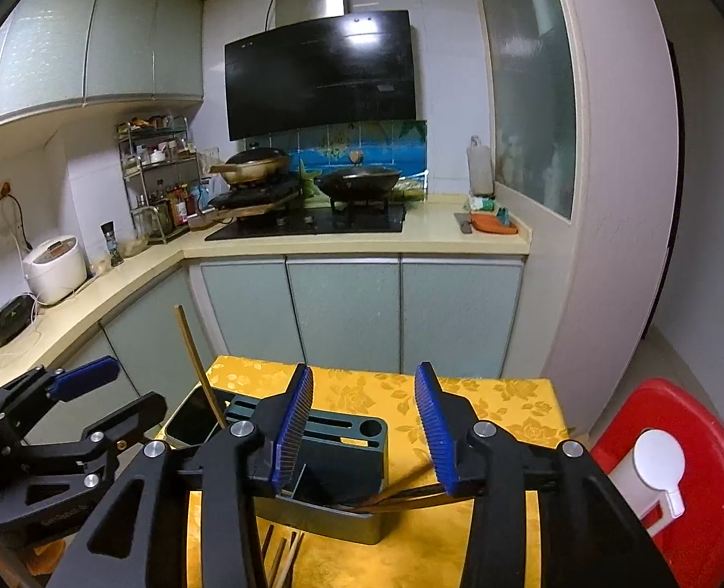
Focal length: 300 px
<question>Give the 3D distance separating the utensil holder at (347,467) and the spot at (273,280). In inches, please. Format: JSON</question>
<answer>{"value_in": 32.6}</answer>
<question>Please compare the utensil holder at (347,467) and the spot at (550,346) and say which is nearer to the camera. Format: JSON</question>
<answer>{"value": "utensil holder at (347,467)"}</answer>
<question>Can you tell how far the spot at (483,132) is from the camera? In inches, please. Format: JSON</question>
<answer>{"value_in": 44.6}</answer>
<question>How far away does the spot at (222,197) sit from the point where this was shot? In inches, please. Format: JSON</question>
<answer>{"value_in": 41.4}</answer>
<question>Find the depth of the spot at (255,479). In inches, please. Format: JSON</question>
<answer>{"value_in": 2.4}</answer>
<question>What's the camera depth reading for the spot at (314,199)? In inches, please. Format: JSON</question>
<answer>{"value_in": 55.5}</answer>
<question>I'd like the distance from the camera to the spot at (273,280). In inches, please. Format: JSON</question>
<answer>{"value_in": 39.1}</answer>
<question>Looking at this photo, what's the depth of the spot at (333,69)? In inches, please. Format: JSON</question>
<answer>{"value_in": 38.9}</answer>
